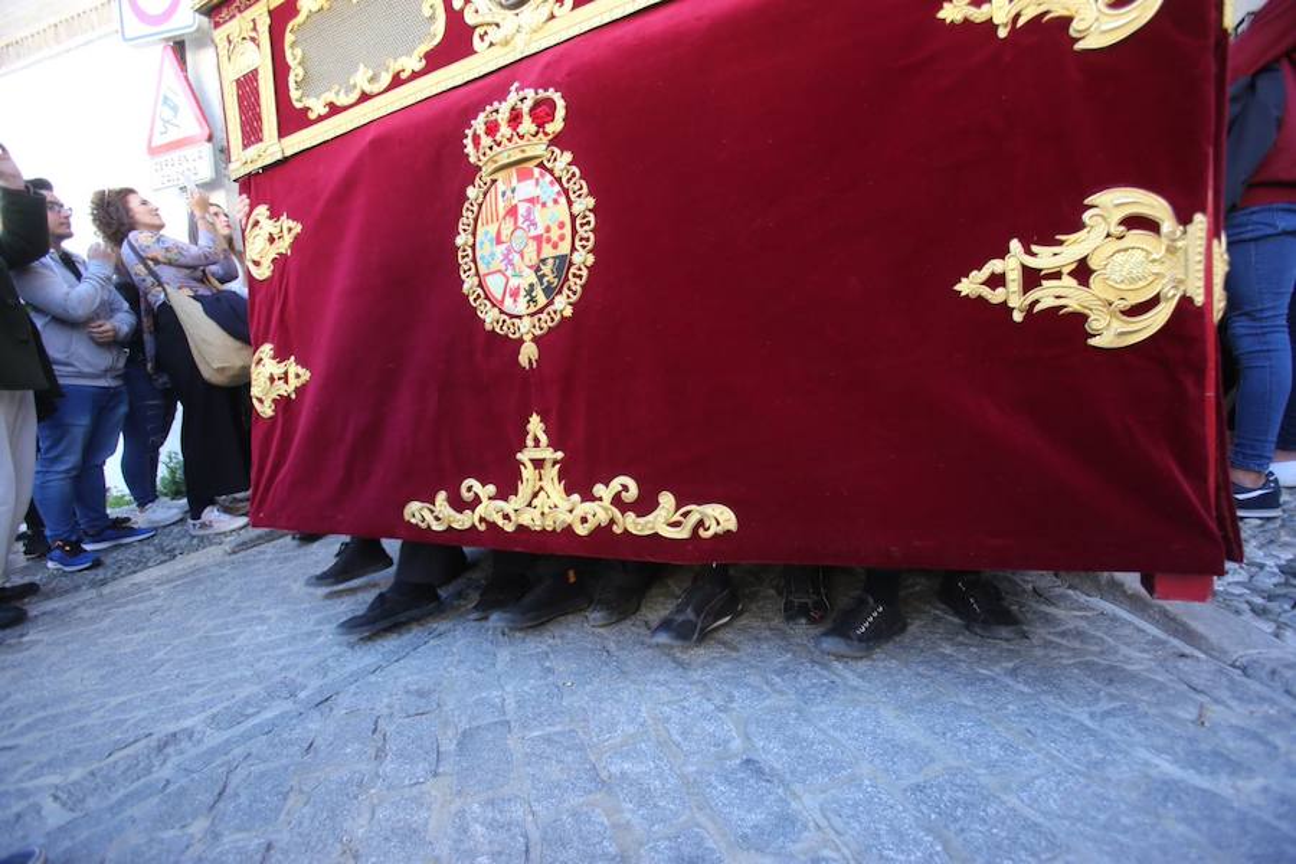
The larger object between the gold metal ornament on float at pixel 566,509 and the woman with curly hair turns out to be the woman with curly hair.
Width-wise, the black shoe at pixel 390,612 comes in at 0.1 m.
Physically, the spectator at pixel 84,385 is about 1.5 m in length.
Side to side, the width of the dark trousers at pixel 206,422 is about 0.3 m.
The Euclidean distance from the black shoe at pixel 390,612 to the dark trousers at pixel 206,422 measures 1.7 m.
